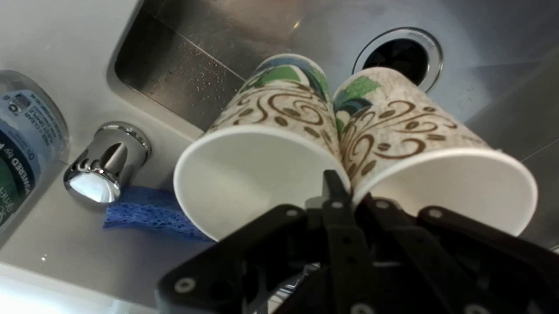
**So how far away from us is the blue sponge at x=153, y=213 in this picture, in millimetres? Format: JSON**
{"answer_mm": 264}

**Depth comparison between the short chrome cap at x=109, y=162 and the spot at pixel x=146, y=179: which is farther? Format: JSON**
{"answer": "spot at pixel x=146, y=179"}

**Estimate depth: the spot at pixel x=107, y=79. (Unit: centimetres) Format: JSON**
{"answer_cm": 24.9}

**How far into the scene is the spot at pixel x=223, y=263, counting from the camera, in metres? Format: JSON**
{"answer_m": 0.093}

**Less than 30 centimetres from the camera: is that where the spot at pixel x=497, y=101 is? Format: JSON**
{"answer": false}

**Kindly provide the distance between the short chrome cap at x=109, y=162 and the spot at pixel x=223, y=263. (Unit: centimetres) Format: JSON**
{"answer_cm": 19.1}

